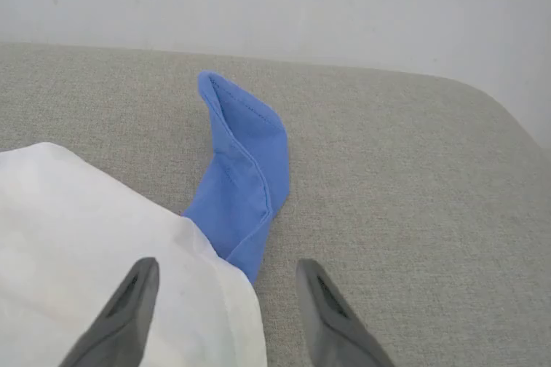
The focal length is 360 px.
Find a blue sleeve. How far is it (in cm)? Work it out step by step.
Location: (242, 173)
Endpoints: (204, 174), (289, 183)
Size in pixels = sqrt((289 - 204)^2 + (183 - 174)^2) = 85 px
Physical size: about 6.0 cm
Distance from the camera = focal length * physical size / size in pixels = 360 * 6.0 / 85 = 25.4 cm
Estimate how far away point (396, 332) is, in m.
0.203
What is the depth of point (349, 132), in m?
0.314
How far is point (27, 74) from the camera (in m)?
0.321
